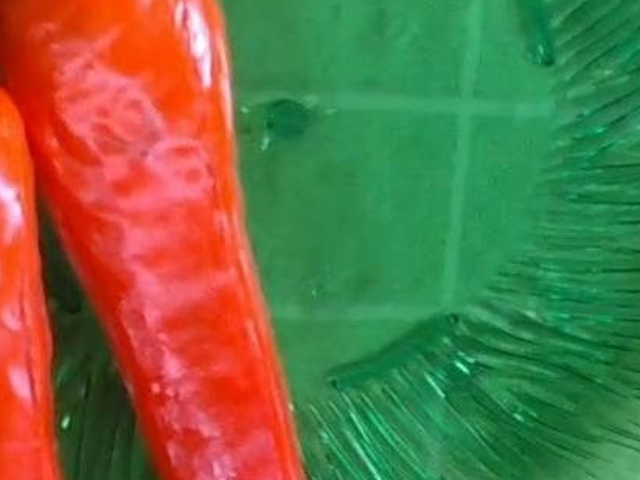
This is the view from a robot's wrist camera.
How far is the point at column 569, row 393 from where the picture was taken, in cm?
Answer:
About 27.2cm
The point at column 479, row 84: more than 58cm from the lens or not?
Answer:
No
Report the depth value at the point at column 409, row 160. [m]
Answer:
About 0.258m
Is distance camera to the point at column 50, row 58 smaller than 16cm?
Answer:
No
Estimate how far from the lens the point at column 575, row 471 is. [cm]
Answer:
About 27.2cm
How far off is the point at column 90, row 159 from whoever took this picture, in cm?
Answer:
About 20.7cm
